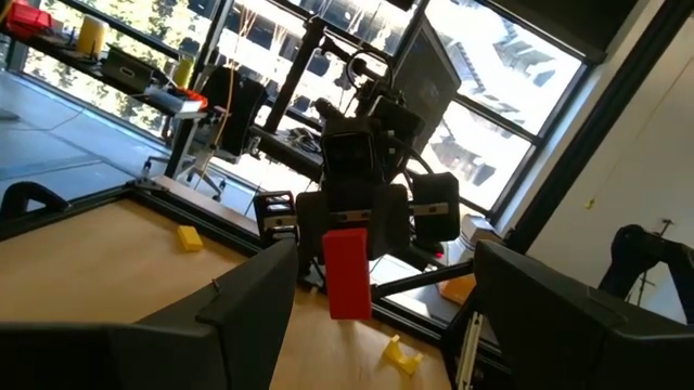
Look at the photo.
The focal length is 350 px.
Q1. Need the red block located at (343, 242)'s length.
a. 34 millimetres
b. 303 millimetres
c. 147 millimetres
d. 71 millimetres
A1. d

Q2. Guess how far the red block located at (343, 242) is from the lens.
a. 288 millimetres
b. 479 millimetres
c. 105 millimetres
d. 174 millimetres
A2. a

Q3. Could you tell me the width of the red block located at (343, 242)?
a. 69 millimetres
b. 132 millimetres
c. 35 millimetres
A3. c

Q4. Find the distance between the red block located at (343, 242) and the yellow block located at (191, 243).
a. 461 millimetres
b. 929 millimetres
A4. a

Q5. distance camera the yellow block located at (191, 243)
a. 645 millimetres
b. 1037 millimetres
A5. a

